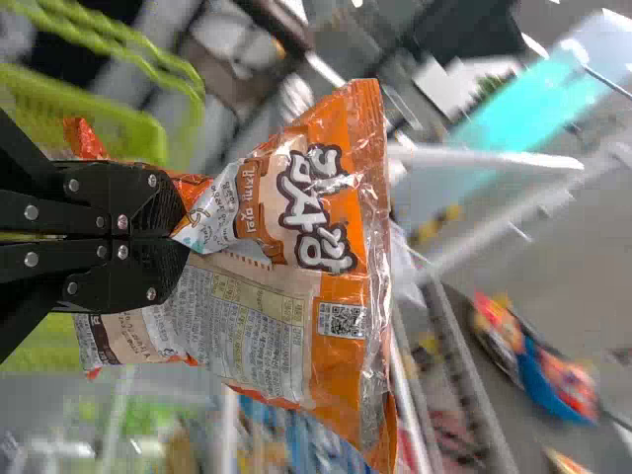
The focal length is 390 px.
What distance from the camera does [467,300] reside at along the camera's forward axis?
137.5 cm

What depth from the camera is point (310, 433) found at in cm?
41.9

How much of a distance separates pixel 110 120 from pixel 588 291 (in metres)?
1.637

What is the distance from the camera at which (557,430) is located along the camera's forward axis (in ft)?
3.946

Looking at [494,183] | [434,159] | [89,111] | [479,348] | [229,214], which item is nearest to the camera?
[229,214]

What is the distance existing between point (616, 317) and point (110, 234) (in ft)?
6.207

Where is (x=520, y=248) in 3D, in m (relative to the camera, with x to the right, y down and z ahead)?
(0.801, 0.055, 1.547)

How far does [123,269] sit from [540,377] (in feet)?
4.668

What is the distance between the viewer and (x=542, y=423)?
1.160 meters

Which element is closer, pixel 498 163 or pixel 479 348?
pixel 498 163

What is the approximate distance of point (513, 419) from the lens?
1.048 m

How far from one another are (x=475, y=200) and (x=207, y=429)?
71.27 inches

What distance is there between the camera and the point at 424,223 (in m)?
2.179

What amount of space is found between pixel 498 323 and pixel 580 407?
0.357 meters

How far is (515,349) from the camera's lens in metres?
1.267

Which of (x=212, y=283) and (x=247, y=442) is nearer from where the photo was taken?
(x=212, y=283)

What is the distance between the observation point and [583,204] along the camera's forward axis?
1.430 metres

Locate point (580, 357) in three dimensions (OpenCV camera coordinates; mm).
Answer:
(1121, 534, 1663)

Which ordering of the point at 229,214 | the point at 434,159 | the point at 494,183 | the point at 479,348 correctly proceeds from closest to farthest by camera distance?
the point at 229,214, the point at 434,159, the point at 479,348, the point at 494,183

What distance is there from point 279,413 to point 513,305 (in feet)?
4.468

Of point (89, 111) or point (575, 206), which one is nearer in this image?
point (89, 111)

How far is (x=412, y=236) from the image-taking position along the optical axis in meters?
2.208

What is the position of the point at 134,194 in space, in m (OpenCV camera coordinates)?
(-0.064, -0.014, 0.134)
